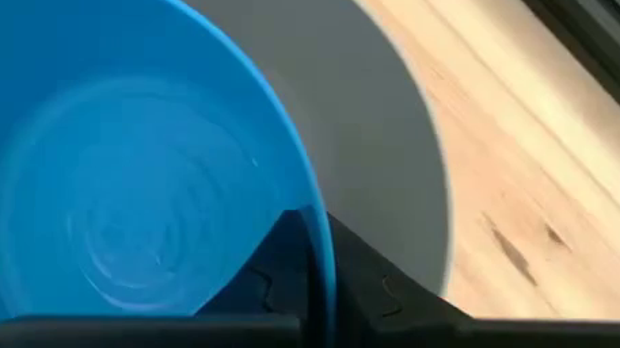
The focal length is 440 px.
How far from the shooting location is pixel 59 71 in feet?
0.369

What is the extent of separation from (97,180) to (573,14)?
0.217 metres

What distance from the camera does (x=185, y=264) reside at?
131 mm

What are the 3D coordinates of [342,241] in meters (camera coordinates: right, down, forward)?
(0.006, 0.013, 0.087)

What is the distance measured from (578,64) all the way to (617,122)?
0.105 feet

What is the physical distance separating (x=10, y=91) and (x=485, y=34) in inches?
7.49

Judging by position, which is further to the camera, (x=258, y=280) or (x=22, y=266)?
(x=22, y=266)

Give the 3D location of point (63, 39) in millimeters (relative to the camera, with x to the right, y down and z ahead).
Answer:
(-62, -34, 104)

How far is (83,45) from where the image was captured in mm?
106

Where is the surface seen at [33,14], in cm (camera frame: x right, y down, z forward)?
(-6.4, -3.7, 9.4)

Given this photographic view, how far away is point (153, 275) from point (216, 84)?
0.061m

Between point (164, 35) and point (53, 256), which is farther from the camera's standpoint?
point (53, 256)

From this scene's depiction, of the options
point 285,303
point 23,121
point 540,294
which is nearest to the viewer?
point 285,303

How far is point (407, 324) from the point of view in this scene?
0.193 ft

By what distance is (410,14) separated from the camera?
0.196 meters

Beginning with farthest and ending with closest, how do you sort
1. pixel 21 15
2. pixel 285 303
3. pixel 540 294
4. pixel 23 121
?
1. pixel 540 294
2. pixel 23 121
3. pixel 21 15
4. pixel 285 303

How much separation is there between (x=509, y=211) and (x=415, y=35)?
86mm

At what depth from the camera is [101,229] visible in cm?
12.8

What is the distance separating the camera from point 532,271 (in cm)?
19.6

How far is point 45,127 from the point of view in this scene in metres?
0.121

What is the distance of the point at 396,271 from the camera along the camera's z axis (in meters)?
0.076

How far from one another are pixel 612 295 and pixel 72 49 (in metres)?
0.229

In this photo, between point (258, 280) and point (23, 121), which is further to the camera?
point (23, 121)
